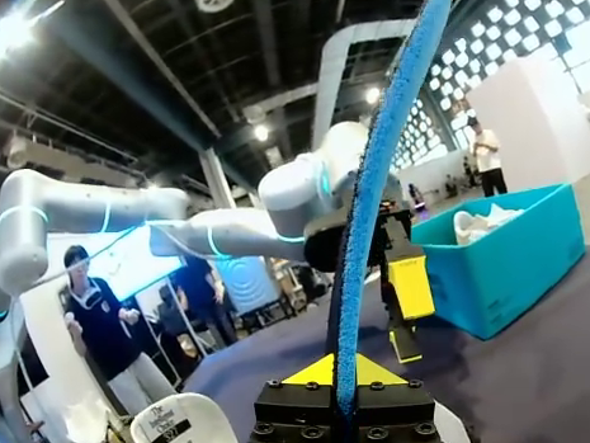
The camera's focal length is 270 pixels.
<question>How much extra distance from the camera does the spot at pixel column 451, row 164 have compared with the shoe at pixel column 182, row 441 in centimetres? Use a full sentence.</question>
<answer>The camera's distance to the spot at pixel column 451, row 164 is greater than its distance to the shoe at pixel column 182, row 441 by 581 centimetres.</answer>
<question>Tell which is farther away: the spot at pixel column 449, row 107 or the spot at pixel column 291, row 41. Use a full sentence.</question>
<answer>Of the pair the spot at pixel column 449, row 107 and the spot at pixel column 291, row 41, the one farther out is the spot at pixel column 449, row 107.</answer>
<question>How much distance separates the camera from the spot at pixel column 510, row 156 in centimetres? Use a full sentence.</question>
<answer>In camera coordinates, the spot at pixel column 510, row 156 has a depth of 414 centimetres.</answer>
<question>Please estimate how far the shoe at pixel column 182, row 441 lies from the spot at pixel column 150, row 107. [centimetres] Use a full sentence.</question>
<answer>A string stretched from the shoe at pixel column 182, row 441 to the spot at pixel column 150, row 107 would measure 521 centimetres.</answer>
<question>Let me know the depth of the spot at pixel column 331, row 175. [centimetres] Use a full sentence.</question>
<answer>Seen from the camera, the spot at pixel column 331, row 175 lies at a depth of 37 centimetres.</answer>
